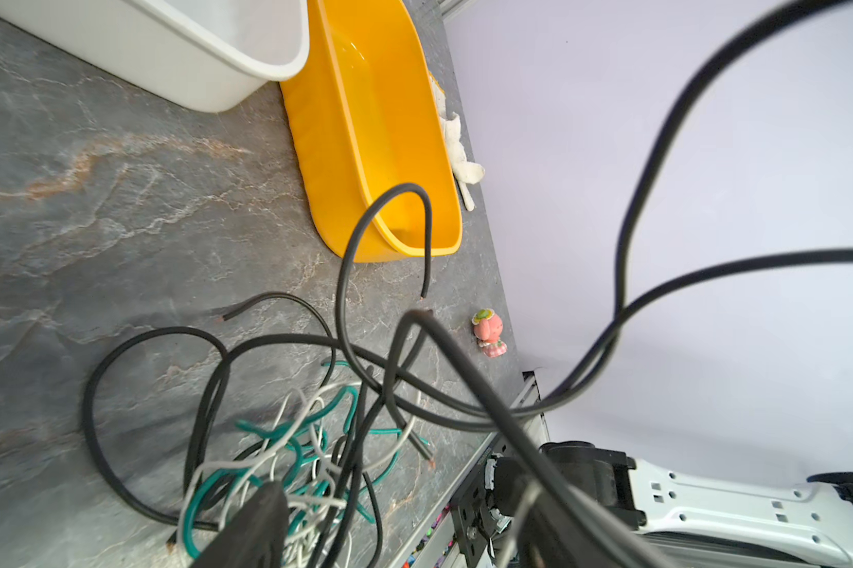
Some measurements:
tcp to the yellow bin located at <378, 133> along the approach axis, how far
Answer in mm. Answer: 352
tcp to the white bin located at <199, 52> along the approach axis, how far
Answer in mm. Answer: 129
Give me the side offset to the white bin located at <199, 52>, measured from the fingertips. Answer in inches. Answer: 3.4 left
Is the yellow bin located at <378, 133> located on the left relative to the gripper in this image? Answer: Yes.
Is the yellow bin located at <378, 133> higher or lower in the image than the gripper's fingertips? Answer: Higher.
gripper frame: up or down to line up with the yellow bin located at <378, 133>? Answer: up
